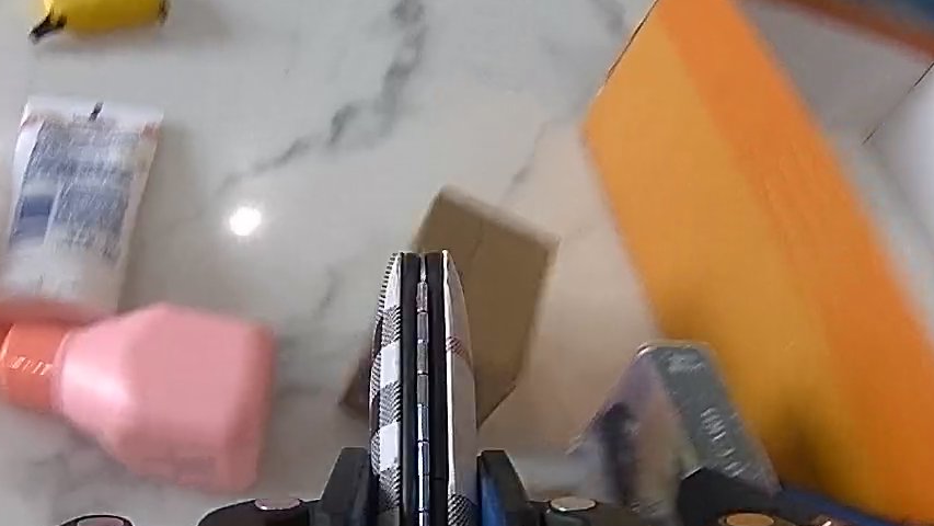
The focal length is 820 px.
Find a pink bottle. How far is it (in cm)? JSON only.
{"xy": [134, 382], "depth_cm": 21.4}
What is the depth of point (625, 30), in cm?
49.7
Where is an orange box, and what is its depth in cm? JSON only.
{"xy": [781, 243], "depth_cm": 28.2}
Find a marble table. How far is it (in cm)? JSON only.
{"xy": [320, 4], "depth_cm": 40.7}
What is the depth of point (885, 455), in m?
0.230
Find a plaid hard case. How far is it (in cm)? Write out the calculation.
Pixel: (424, 419)
Edges: (372, 473), (476, 473)
Span in pixels = 476 - 372 = 104 px
Real span ≈ 1.7 cm
Depth = focal length × real span / span in pixels = 820 × 1.7 / 104 = 13.4 cm
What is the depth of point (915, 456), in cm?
21.9
